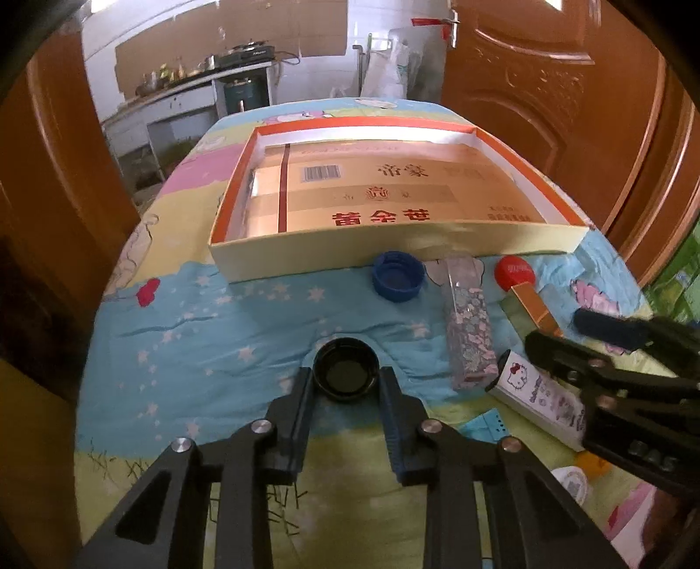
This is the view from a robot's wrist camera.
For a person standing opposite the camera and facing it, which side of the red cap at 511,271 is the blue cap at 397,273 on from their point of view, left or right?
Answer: Right.
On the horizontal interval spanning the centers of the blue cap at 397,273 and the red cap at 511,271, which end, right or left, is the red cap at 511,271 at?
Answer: Right.
